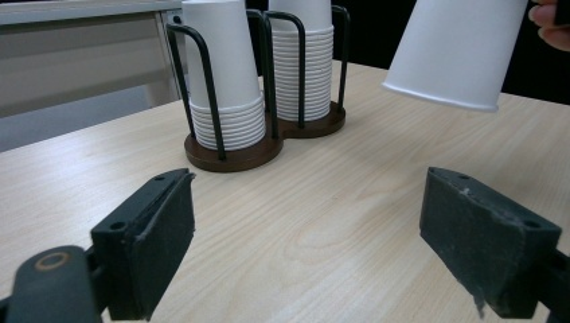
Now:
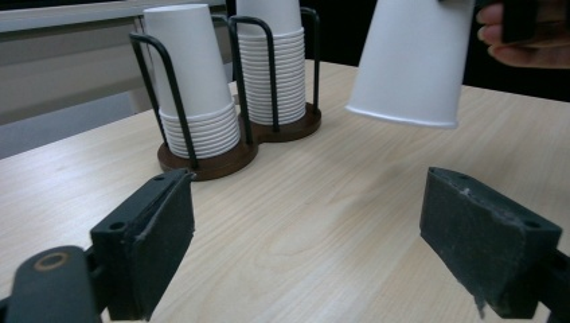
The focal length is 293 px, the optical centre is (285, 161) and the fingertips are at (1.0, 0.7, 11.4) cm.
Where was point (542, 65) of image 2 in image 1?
out of view
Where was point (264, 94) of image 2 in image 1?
[291, 90]
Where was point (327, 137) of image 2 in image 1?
[351, 136]
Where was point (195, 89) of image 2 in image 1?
[227, 81]
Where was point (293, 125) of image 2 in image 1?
[318, 122]
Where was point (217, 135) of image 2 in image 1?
[245, 128]
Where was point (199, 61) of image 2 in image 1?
[233, 53]
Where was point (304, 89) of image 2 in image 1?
[330, 87]
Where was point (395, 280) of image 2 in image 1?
[426, 278]
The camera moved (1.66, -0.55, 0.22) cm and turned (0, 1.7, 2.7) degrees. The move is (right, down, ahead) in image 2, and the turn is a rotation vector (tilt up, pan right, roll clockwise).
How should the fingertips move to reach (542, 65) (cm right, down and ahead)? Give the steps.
In image 1: out of view, so can't triangulate
Depth by eye ~ 22.2 cm
Right of the camera ~ 19.7 cm
Down from the camera ~ -7.4 cm
From the fingertips = (right, down, depth) - fingertips = (19.7, -7.4, 22.2) - (1.0, 0.7, 11.4) = (18.7, -8.1, 10.8) cm
Between the fingers? no
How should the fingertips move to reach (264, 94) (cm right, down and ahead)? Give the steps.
In image 1: (291, 90)
Lens distortion: small
With the camera's turn undone = (291, 90) rotated by (0, -1.7, -2.7) degrees = (279, 90)
Disparity in x = 279 - 264 = 15 px
Pixels from centre = 279 - 285 = -6 px
Depth = (focal length * move right - pixels from centre * move ahead) / disparity = (293 * 1.66 - (-6) * 0.22) / 15 = (486.38 - (-1.32)) / 15 = 487.7 / 15 = 32.5 cm
Right of the camera = (x - centre x) * depth / focal length = (264 - 285) * 32.5 / 293 = -2.3 cm
Down from the camera = (y - centre y) * depth / focal length = (94 - 161) * 32.5 / 293 = -7.4 cm
From the fingertips = (right, down, depth) - fingertips = (-2.3, -7.4, 32.5) - (1.0, 0.7, 11.4) = (-3.3, -8.1, 21.1) cm
Between the fingers? no
